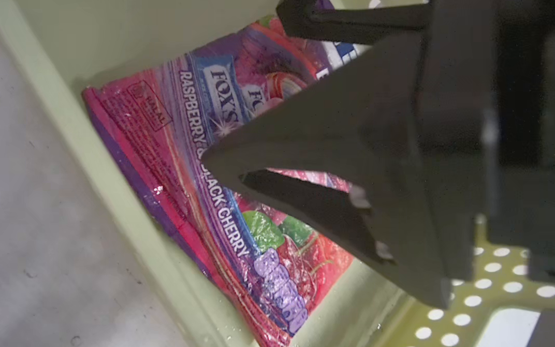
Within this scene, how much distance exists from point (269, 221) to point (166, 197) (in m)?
0.052

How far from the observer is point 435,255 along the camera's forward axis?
0.084 meters

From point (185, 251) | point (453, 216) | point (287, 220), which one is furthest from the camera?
point (287, 220)

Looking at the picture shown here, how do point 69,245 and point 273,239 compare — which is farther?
point 273,239

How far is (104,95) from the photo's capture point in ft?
0.464

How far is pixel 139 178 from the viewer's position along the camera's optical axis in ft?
0.478

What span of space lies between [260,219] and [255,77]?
6.7 centimetres

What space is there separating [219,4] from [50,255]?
0.145 metres

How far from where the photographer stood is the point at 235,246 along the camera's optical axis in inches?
6.45

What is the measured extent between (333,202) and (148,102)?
0.294 feet

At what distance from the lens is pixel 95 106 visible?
139mm

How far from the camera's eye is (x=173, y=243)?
0.511 feet

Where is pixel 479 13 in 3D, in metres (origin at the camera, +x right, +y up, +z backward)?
(0.034, 0.025, -0.062)

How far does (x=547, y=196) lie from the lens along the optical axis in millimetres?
70

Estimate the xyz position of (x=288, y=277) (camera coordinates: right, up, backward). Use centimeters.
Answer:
(0.5, -5.0, -17.9)

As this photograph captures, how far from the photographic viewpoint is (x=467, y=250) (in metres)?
0.080

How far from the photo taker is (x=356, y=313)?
0.684 ft

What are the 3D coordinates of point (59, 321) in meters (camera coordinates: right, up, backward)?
(-0.086, -0.054, -0.130)

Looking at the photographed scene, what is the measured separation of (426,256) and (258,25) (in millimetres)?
140

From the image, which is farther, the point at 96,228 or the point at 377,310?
the point at 377,310

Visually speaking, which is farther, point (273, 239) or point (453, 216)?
point (273, 239)

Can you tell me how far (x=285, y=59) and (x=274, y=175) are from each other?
0.086 metres

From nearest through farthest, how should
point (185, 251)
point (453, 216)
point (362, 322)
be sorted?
point (453, 216) < point (185, 251) < point (362, 322)
